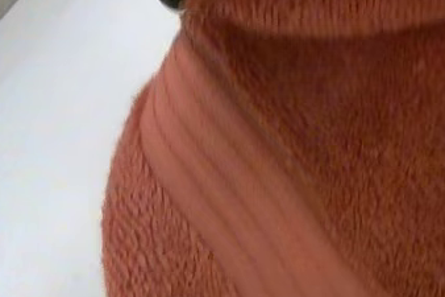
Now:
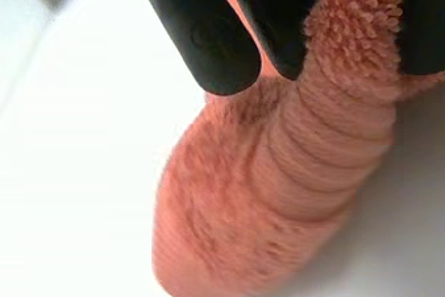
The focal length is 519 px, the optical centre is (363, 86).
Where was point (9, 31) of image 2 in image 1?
out of view
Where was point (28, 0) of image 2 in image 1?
out of view
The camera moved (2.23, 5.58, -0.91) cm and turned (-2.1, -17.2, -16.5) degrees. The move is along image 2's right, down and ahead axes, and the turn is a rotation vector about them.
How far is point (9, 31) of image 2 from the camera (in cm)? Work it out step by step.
Same point in image 1: out of view, so can't triangulate
Depth by eye ≈ 56.4 cm
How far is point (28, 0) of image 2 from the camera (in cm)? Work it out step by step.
Same point in image 1: out of view, so can't triangulate
Depth by eye ≈ 63.9 cm
